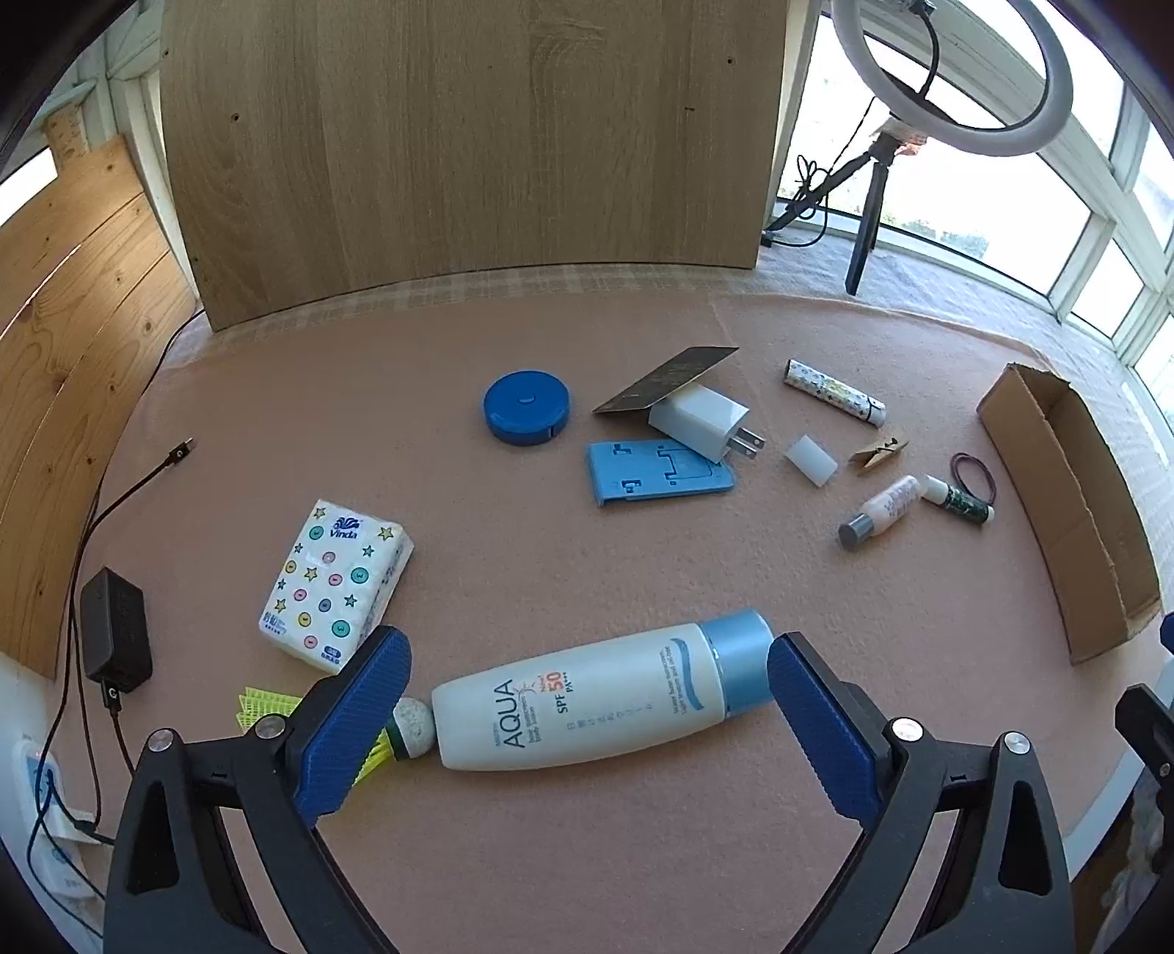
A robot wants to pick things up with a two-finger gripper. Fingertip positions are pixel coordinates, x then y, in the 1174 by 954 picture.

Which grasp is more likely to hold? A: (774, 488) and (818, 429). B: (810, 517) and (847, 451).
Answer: A

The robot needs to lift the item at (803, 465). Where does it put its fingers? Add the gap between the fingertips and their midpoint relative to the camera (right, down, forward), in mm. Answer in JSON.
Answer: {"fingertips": [[772, 436], [845, 491]], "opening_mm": 56, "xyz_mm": [132, -22, 248]}

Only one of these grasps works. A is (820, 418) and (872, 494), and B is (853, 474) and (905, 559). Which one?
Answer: B

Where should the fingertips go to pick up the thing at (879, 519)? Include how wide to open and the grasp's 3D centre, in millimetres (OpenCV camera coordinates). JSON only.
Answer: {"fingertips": [[858, 489], [897, 544]], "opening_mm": 41, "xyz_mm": [171, 9, 229]}

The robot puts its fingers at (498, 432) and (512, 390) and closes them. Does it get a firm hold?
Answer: No

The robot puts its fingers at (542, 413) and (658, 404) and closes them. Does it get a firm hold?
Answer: No

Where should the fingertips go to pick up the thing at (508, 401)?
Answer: [[468, 418], [587, 405]]

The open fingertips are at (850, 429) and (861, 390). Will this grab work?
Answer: Yes

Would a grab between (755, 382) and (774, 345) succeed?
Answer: No

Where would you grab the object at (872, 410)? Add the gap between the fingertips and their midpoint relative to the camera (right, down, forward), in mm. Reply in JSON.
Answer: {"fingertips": [[803, 415], [843, 375]], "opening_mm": 71, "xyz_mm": [166, -75, 282]}

